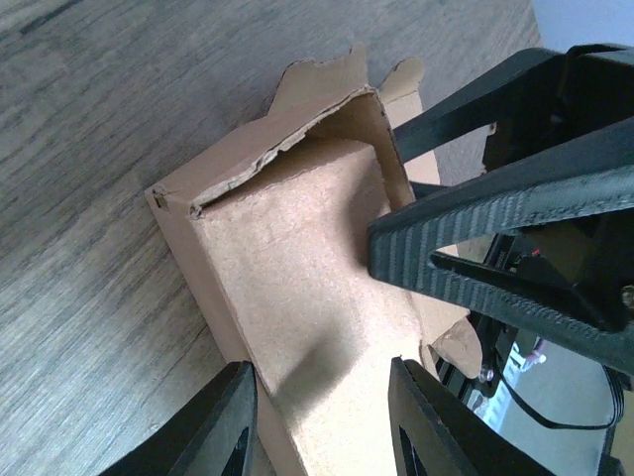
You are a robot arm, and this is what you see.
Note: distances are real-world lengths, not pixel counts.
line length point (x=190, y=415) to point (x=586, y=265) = 10.2 cm
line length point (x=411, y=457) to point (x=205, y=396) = 4.4 cm
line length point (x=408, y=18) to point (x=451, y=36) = 5.6 cm
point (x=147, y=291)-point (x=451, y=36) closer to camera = Point (x=147, y=291)
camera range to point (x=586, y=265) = 10.1 cm
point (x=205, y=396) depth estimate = 7.2 cm
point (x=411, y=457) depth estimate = 8.0 cm
